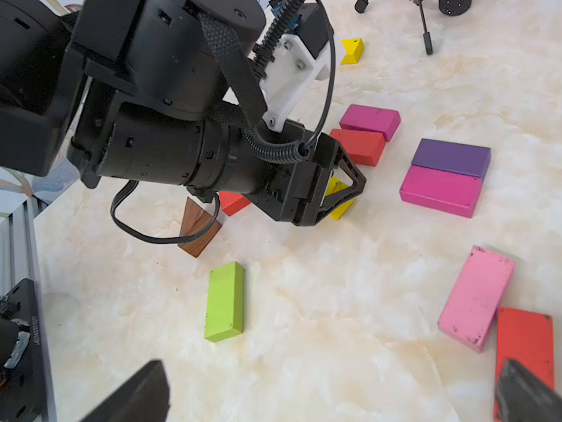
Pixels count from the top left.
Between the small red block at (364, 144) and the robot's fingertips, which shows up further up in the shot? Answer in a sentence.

In the shot, the small red block at (364, 144) appears further up.

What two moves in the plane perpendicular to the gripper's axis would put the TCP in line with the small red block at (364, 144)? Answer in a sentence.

The sideways and vertical offset from the gripper's axis to the small red block at (364, 144) is 0.030 m right and 0.024 m down.

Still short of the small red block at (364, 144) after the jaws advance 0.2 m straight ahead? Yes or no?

yes

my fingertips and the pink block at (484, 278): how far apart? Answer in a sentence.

The pink block at (484, 278) is located 0.171 m from the end effector's fingertips.

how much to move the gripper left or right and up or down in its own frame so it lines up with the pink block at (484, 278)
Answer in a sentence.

Aligning the claw with the pink block at (484, 278) in the gripper's own frame takes 0.104 m right and 0.064 m down.

